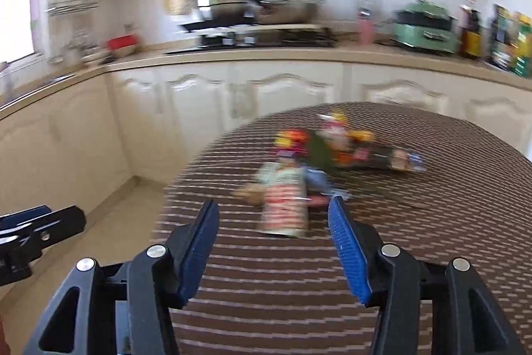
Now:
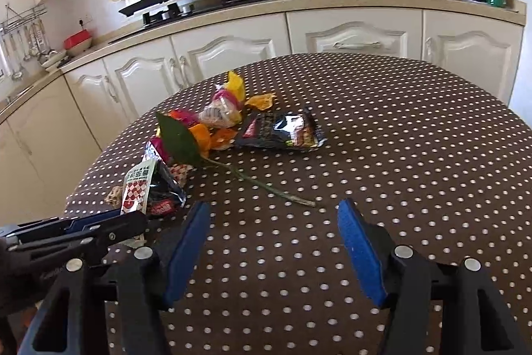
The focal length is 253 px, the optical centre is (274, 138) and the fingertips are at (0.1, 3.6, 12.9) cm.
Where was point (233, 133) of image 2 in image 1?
[346, 156]
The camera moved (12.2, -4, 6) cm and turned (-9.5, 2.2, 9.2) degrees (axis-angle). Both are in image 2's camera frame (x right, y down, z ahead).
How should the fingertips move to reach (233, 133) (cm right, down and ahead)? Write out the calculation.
In image 1: (346, 156)
Lens distortion: small
Without the rotation = (346, 156) rotated by (9.5, -2.2, -9.2) degrees = (335, 103)
Shift in x = 335 - 233 = 102 px
Pixels from centre = 335 - 274 = 61 px
Depth = (focal length * move right - pixels from centre * move ahead) / shift = (253 * 12.2 - 61 * 6) / 102 = (3086.6 - 366) / 102 = 2720.6 / 102 = 26.7 cm
Right of the camera = (x - centre x) * depth / focal length = (233 - 274) * 26.7 / 253 = -4.3 cm
Down from the camera = (y - centre y) * depth / focal length = (133 - 138) * 26.7 / 253 = -0.5 cm
Offset = (right, down, depth) - fingertips = (-4.3, -0.5, 26.7) - (0.1, 3.6, 12.9) = (-4.4, -4.1, 13.8) cm
If I closed now, would that point be between the fingertips? no
